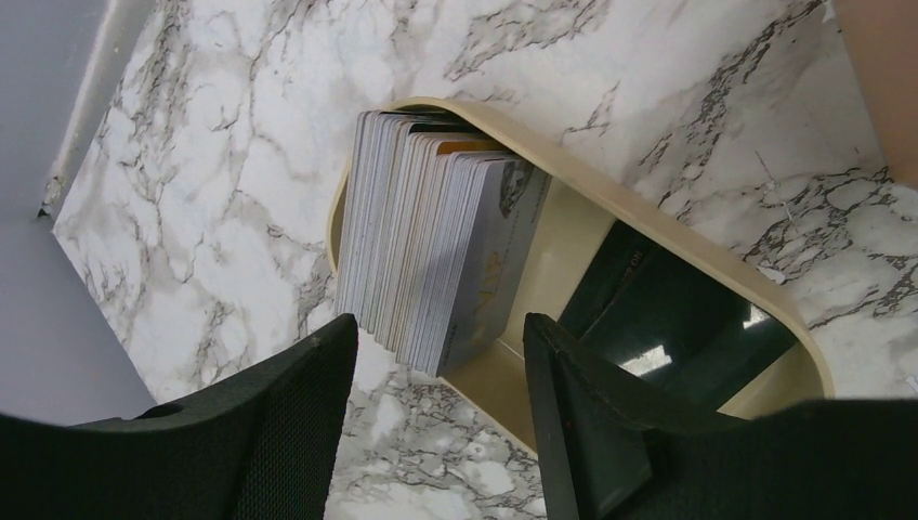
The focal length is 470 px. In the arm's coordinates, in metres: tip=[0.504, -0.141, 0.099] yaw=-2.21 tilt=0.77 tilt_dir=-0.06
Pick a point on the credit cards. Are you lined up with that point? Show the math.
Credit cards: pixel (433, 249)
Where the gripper would land if lowered vertically: (485, 294)
Offset right in the image ≈ -0.012 m
Offset up in the image ≈ 0.020 m
Image right, in the arm's axes = (cos(yaw), sin(yaw)) = (cos(-2.21), sin(-2.21)) = (-0.597, -0.803)
Image up, in the arm's axes = (-sin(yaw), cos(yaw)) = (0.803, -0.597)
Move = offset right × image right + offset up × image up = -0.012 × (-0.597, -0.803) + 0.020 × (0.803, -0.597) = (0.023, -0.002) m
New position = tip + move = (0.504, -0.141) + (0.023, -0.002) = (0.527, -0.143) m
Length of the move = √(0.023² + (-0.002)²) = 0.023 m
Lined up (within 0.02 m)? 0.023 ≥ 0.02, so no
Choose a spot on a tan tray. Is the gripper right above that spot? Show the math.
Tan tray: pixel (650, 217)
Where the gripper would land if lowered vertically: (485, 294)
Offset right in the image ≈ 0.055 m
Offset up in the image ≈ 0.032 m
Image right, in the arm's axes = (cos(yaw), sin(yaw)) = (cos(-2.21), sin(-2.21)) = (-0.597, -0.803)
Image up, in the arm's axes = (-sin(yaw), cos(yaw)) = (0.803, -0.597)
Move = offset right × image right + offset up × image up = 0.055 × (-0.597, -0.803) + 0.032 × (0.803, -0.597) = (-0.007, -0.063) m
New position = tip + move = (0.504, -0.141) + (-0.007, -0.063) = (0.497, -0.204) m
Length of the move = √((-0.007)² + (-0.063)²) = 0.063 m
Lined up (within 0.02 m)? 0.063 ≥ 0.02, so no
